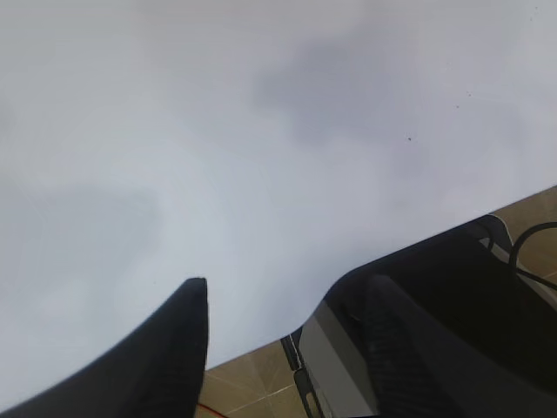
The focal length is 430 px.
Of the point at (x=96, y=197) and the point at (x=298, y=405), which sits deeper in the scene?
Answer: The point at (x=298, y=405)
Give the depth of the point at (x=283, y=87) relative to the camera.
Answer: 294 mm
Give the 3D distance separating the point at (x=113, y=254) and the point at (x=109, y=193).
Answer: 41 mm
